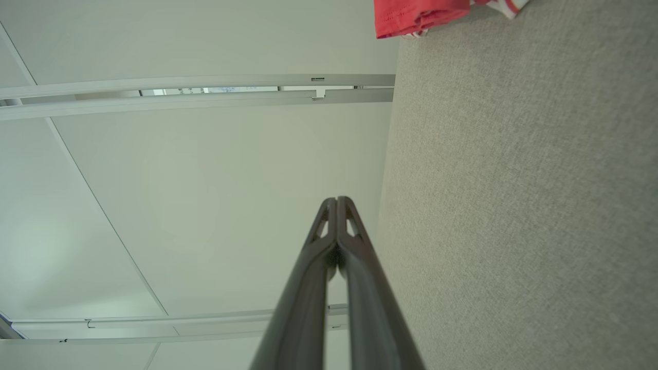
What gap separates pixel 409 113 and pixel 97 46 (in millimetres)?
792

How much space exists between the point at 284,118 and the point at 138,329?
4.528ft

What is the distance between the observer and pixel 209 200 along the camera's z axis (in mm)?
883

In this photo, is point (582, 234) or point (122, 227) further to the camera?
point (122, 227)

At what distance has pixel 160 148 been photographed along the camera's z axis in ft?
2.532

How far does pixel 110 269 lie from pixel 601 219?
1.441 m

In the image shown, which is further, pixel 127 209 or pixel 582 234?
pixel 127 209

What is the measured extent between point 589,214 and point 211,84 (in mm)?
769

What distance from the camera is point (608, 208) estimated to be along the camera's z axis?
11.3 cm

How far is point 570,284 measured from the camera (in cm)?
13.4

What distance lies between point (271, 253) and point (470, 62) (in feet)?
3.214

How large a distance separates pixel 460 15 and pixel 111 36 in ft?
2.648

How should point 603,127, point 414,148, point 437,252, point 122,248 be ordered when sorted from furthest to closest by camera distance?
point 122,248, point 414,148, point 437,252, point 603,127

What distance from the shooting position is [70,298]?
1.129 metres

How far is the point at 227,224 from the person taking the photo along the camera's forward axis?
3.093 ft

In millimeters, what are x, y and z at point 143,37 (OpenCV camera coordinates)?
(-461, -362, 614)

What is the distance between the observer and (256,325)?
1.298 meters

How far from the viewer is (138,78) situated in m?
0.663

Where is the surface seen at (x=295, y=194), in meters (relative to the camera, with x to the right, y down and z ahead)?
(-0.116, 0.039, 0.889)

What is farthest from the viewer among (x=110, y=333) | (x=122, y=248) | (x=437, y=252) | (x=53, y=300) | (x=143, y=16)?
(x=110, y=333)

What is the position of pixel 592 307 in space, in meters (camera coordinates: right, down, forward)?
(0.135, 0.064, 0.123)

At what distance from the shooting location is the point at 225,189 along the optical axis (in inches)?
34.07

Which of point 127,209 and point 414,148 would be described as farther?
point 127,209
